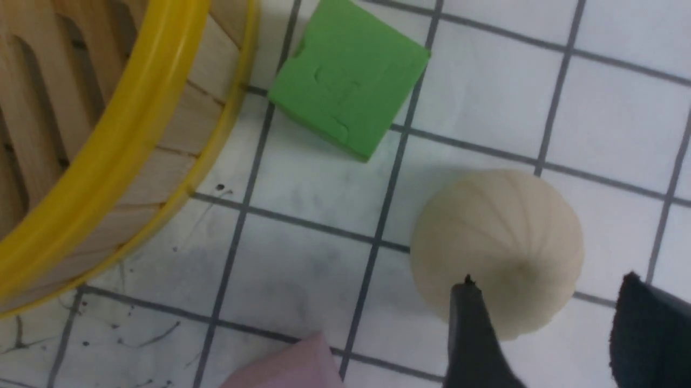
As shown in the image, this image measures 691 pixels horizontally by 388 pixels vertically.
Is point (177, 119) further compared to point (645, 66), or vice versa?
point (645, 66)

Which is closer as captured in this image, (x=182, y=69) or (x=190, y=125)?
(x=182, y=69)

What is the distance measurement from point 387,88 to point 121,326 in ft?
0.410

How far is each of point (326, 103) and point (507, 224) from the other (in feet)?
0.202

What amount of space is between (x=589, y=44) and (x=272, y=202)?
126mm

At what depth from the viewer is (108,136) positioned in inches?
4.30

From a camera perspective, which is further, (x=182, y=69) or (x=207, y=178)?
(x=207, y=178)

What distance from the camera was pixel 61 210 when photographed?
0.110 metres

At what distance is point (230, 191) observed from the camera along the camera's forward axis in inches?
6.91

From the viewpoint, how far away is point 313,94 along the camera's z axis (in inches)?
5.55

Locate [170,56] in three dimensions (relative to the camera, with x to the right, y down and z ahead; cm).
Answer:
(-4.2, -3.4, 11.3)

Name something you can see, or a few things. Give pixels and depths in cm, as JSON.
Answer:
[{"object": "beige bun", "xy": [497, 237], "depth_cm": 13.7}]

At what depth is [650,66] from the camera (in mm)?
176

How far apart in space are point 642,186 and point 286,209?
0.127m

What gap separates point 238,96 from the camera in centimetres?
16.8

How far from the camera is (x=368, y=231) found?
0.575 ft

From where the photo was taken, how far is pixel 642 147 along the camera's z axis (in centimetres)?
17.6

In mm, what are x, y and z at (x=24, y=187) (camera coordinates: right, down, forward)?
(-102, -5, 150)
